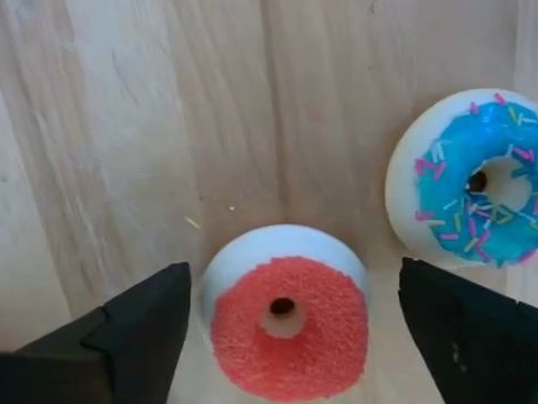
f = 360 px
1. wrist cam: the tiny blue donut @ (503, 168) above or below the jaws' center line, how far
[A] 0.03 m down
[B] 0.03 m up
B
2. How far left or right should I steer the arm to line up with the tiny blue donut @ (503, 168)?
[A] 0.05 m to the right
[B] 0.05 m to the left
A
3. What depth would a depth sensor at the camera report for the tiny red donut @ (302, 368)?
[A] 0.05 m
[B] 0.09 m
B
